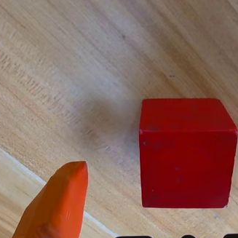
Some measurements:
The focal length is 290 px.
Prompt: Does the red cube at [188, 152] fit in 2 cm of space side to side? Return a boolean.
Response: false

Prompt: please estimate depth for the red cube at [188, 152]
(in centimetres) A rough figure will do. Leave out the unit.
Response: 12

